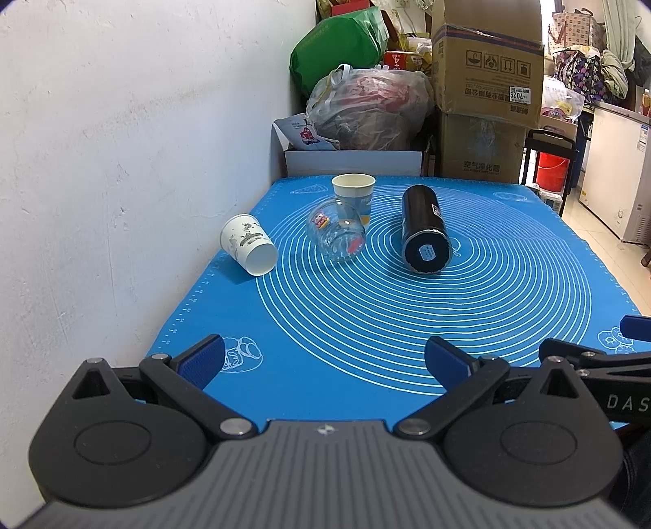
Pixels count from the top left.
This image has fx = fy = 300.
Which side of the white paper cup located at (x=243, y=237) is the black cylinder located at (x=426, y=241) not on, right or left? left
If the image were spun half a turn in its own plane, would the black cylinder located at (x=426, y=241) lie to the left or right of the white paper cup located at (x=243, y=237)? left
